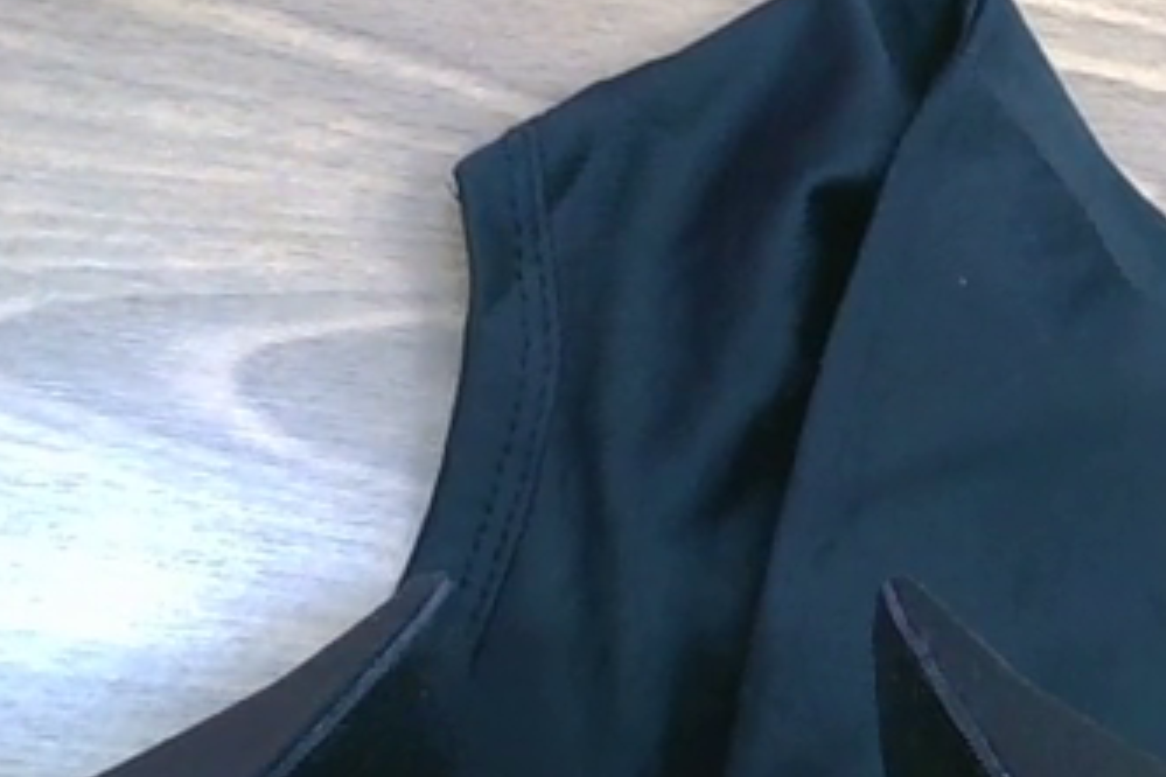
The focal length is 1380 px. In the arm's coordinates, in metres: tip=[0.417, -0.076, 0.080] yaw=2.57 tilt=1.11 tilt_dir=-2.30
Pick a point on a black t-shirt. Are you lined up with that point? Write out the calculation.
Black t-shirt: pixel (831, 316)
Spot straight below the gripper: (555, 644)
Error right in the picture ≈ 0.043 m
Error up in the picture ≈ 0.053 m
Picture right, in the arm's axes = (cos(yaw), sin(yaw)) = (cos(2.57), sin(2.57)) = (-0.841, 0.541)
Picture up, in the arm's axes = (-sin(yaw), cos(yaw)) = (-0.541, -0.841)
Move = error right × picture right + error up × picture up = 0.043 × (-0.841, 0.541) + 0.053 × (-0.541, -0.841) = (-0.065, -0.021) m
New position = tip + move = (0.417, -0.076) + (-0.065, -0.021) = (0.352, -0.097) m
Length of the move = √((-0.065)² + (-0.021)²) = 0.068 m
Lined up (within 0.02 m)? 0.068 ≥ 0.02, so no
